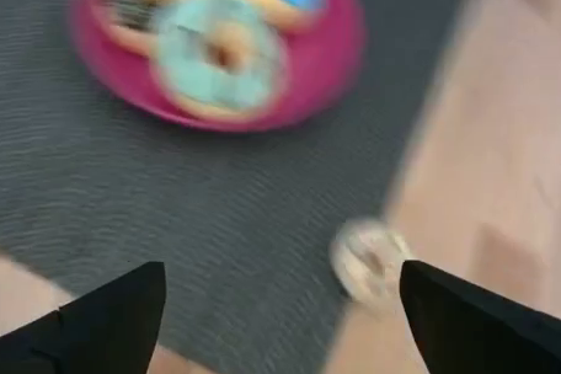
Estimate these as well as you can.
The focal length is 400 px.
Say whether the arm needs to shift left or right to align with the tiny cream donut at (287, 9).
right
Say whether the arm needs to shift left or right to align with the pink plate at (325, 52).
right
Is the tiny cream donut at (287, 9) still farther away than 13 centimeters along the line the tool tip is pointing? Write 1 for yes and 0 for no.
1
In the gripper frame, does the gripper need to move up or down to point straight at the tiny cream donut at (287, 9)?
up
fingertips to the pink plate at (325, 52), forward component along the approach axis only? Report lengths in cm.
22.0
